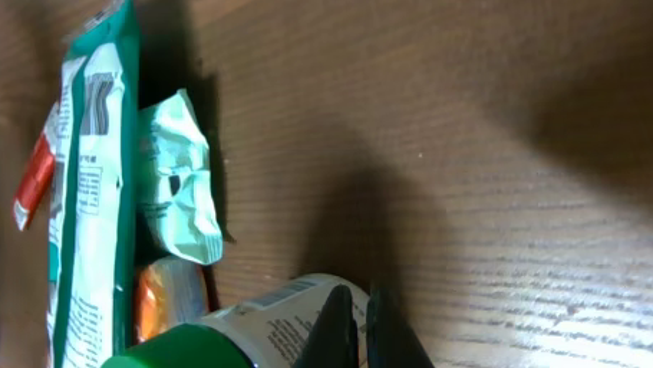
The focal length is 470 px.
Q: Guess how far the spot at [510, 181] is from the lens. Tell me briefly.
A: The spot at [510, 181] is at a depth of 14.0 cm.
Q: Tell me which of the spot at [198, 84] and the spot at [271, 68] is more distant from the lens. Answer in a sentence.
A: Out of the spot at [198, 84] and the spot at [271, 68], the one further from the camera is the spot at [198, 84].
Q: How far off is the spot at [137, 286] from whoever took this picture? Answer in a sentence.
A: The spot at [137, 286] has a depth from the camera of 22.8 cm.
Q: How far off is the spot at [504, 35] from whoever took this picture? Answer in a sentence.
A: As far as I can tell, the spot at [504, 35] is 13.5 cm from the camera.
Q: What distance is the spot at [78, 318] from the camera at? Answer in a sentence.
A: Seen from the camera, the spot at [78, 318] lies at a depth of 23.9 cm.
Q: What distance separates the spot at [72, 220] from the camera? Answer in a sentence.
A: The distance between the lens and the spot at [72, 220] is 25.8 cm.
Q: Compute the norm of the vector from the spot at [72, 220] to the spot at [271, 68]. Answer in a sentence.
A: The direct distance between the spot at [72, 220] and the spot at [271, 68] works out to 14.4 cm.
